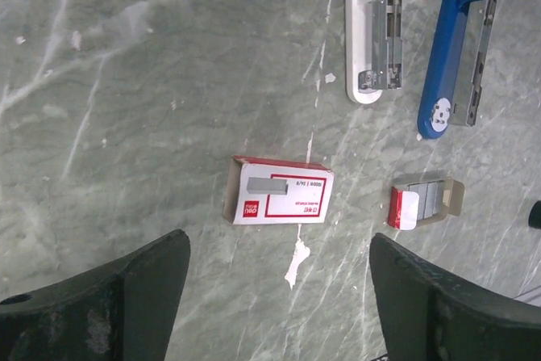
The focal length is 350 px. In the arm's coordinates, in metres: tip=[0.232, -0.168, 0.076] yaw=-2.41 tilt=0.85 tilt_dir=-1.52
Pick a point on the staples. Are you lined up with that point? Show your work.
Staples: at (428, 199)
Spot straight below the gripper: (211, 199)
Offset right in the image ≈ 0.207 m
Offset up in the image ≈ -0.030 m
Image right, in the arm's axes = (cos(yaw), sin(yaw)) = (cos(-2.41), sin(-2.41)) = (-0.744, -0.668)
Image up, in the arm's axes = (-sin(yaw), cos(yaw)) = (0.668, -0.744)
Move = offset right × image right + offset up × image up = 0.207 × (-0.744, -0.668) + (-0.030) × (0.668, -0.744) = (-0.174, -0.116) m
Goal = tip + move = (0.232, -0.168) + (-0.174, -0.116) = (0.058, -0.284) m
Length of the move = √((-0.174)² + (-0.116)²) = 0.209 m
Lined up (within 0.02 m)? 0.209 ≥ 0.02, so no
